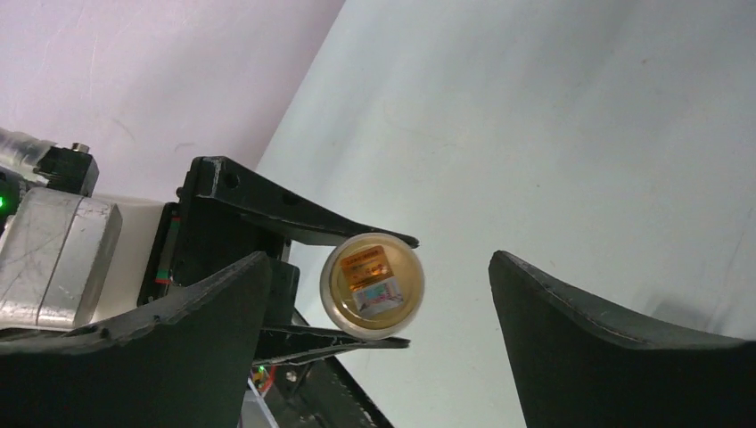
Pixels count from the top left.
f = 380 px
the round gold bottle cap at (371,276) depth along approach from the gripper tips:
2.1 centimetres
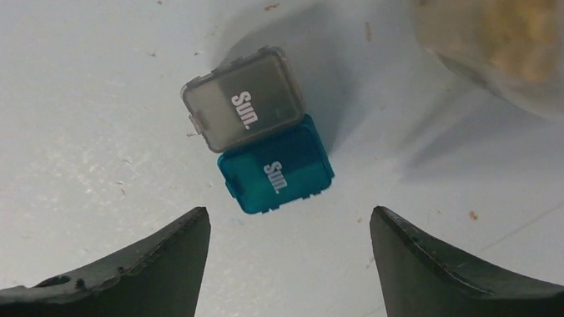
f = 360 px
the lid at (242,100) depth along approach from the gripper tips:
1.8 centimetres
